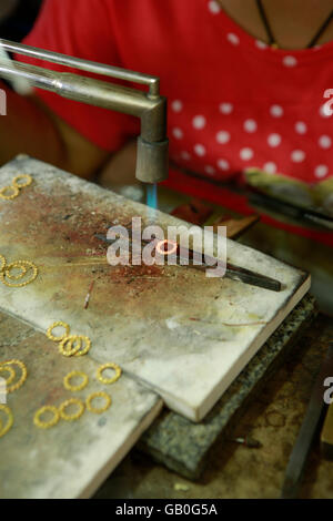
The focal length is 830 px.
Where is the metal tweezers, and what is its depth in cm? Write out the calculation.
Pixel: (230, 267)
Opposite edges: (94, 234), (281, 285)
Apparent size = √((281 - 94)² + (285 - 234)²) = 194 px
Real size ≈ 14.0 cm
Depth = focal length × real size / apparent size = 830 × 14.0 / 194 = 59.9 cm
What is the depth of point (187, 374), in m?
0.545
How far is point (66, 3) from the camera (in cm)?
74.6
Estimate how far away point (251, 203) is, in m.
0.790
